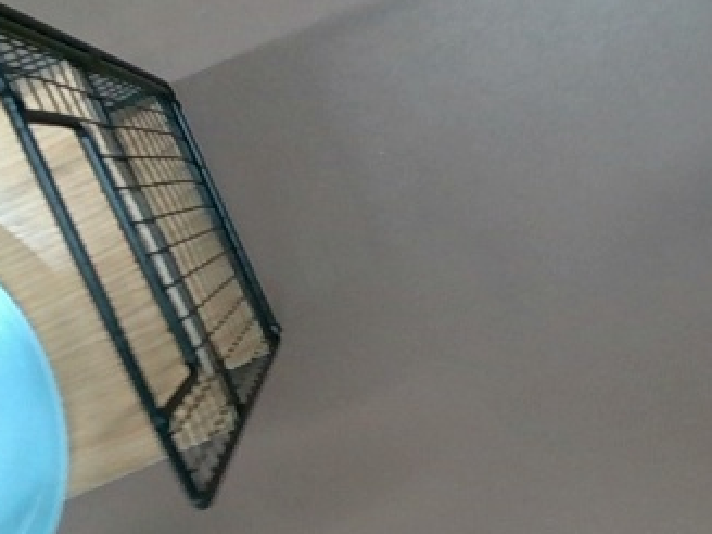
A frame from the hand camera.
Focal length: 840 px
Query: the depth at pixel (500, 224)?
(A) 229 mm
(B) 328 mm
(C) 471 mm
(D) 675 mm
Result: C
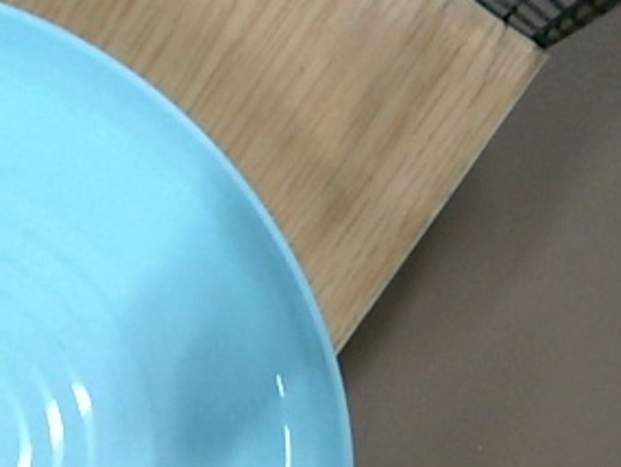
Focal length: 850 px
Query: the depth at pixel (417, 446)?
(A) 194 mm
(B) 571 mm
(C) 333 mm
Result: C
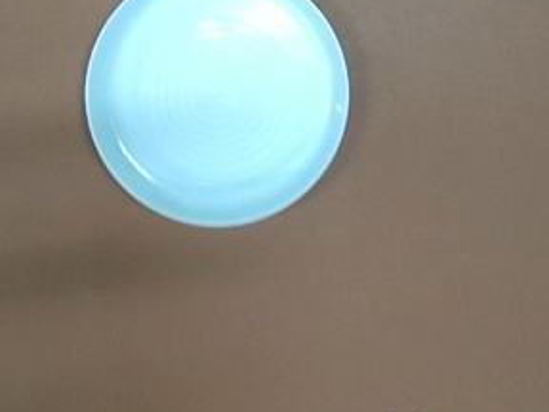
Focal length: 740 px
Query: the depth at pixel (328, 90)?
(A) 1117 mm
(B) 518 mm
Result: B
